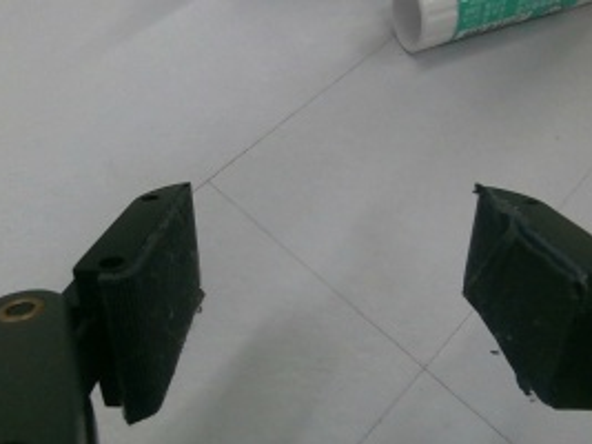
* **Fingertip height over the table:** 4 cm.
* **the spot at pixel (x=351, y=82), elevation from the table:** 0 cm.
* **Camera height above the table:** 13 cm.
